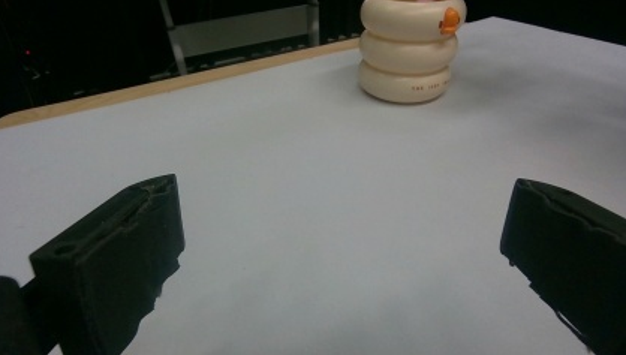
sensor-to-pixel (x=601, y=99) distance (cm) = 34.9
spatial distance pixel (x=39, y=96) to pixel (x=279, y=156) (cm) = 142.9
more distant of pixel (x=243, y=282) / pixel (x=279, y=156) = pixel (x=279, y=156)
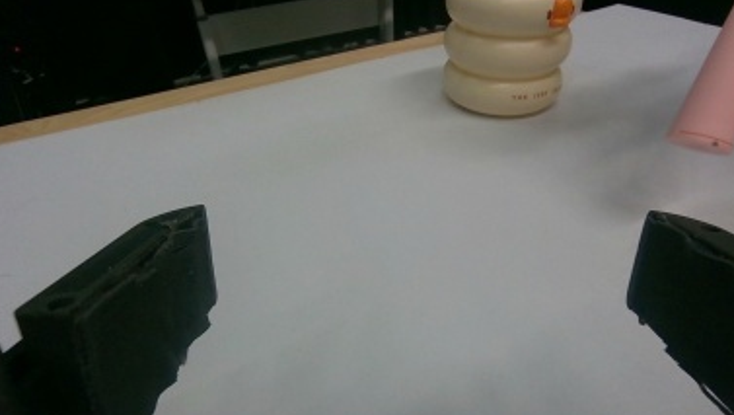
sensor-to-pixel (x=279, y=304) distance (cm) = 21.1
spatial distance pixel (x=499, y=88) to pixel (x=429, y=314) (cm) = 21.0
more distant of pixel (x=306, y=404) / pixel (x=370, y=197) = pixel (x=370, y=197)
